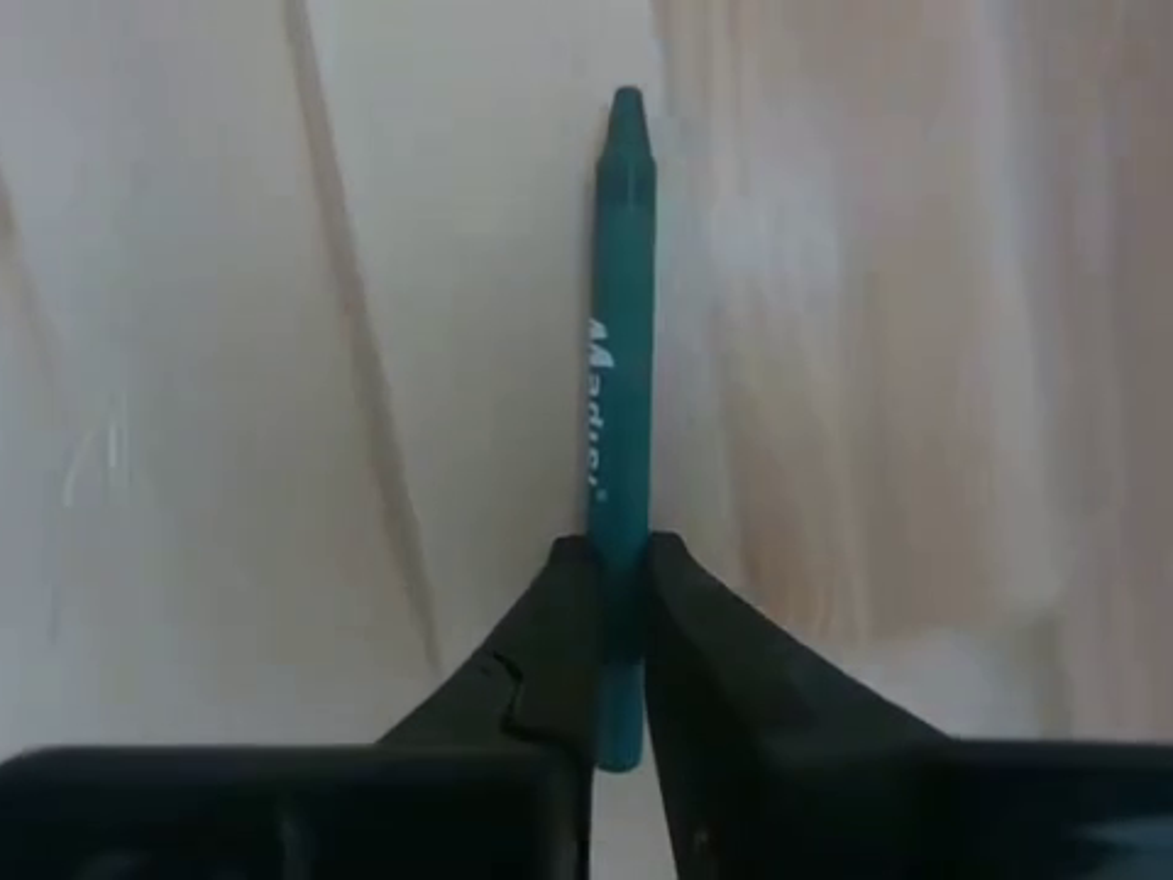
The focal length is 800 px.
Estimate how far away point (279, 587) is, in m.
0.090
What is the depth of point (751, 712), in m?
0.064
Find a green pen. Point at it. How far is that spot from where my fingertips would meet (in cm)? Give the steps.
Where the fingertips would meet: at (609, 582), depth ~ 10.9 cm
Green pen: at (624, 169), depth ~ 8.2 cm
Forward = object depth - fingertip depth = 8.2 - 10.9 = -2.7 cm
Right of the fingertips ~ -0.1 cm
Down from the fingertips ~ -4.7 cm
Distance = sqrt(forward**2 + right**2 + down**2) = sqrt((-2.7)**2 + (-0.1)**2 + (-4.7)**2) = 5.4 cm
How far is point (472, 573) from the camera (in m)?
0.091
